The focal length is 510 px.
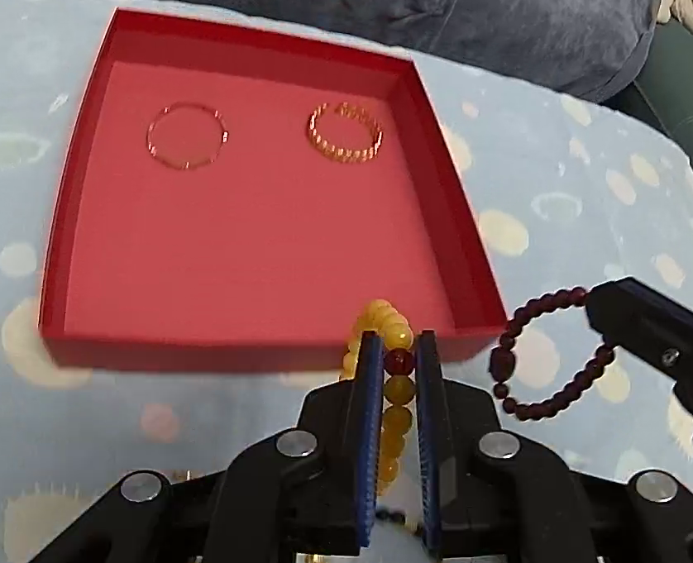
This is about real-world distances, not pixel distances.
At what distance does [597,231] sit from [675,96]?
888mm

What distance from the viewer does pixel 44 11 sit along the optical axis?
0.334 metres

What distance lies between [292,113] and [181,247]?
0.148m

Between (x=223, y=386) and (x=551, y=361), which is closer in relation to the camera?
(x=223, y=386)

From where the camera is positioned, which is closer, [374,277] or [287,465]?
[287,465]

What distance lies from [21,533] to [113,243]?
16.8cm

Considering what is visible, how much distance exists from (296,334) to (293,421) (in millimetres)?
50

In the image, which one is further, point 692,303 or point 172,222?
point 692,303

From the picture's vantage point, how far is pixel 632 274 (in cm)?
42.5

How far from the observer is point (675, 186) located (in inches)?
21.93

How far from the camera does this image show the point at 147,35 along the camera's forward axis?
32.0 cm

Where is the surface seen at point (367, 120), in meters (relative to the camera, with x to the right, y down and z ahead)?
(0.016, -0.128, 0.392)

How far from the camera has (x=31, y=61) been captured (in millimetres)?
306

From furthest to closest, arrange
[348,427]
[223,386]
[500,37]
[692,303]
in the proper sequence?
1. [500,37]
2. [692,303]
3. [223,386]
4. [348,427]

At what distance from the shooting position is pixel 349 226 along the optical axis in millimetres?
337

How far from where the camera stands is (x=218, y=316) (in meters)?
0.275

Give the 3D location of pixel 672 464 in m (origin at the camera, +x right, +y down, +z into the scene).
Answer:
(0.251, 0.156, 0.326)

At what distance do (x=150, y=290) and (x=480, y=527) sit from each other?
237 mm

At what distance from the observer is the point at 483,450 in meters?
0.080

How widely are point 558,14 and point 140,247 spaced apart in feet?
3.354

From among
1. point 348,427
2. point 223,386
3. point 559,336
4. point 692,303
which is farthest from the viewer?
point 692,303

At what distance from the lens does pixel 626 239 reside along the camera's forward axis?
0.451 m

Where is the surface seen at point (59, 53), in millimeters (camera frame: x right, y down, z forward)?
(-228, -166, 321)
